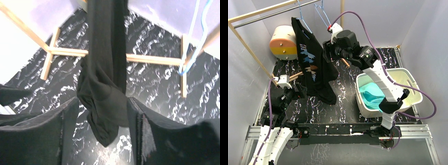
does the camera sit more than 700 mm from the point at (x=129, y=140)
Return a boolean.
false
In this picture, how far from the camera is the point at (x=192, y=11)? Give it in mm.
Its depth is about 495 mm.
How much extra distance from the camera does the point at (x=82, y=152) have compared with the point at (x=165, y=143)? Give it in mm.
Just about 450 mm.
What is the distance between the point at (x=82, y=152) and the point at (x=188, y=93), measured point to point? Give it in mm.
My estimate is 471 mm.
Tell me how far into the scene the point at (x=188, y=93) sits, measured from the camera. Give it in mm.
Somewhere near 528 mm.
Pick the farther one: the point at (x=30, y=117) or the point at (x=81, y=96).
Probably the point at (x=81, y=96).
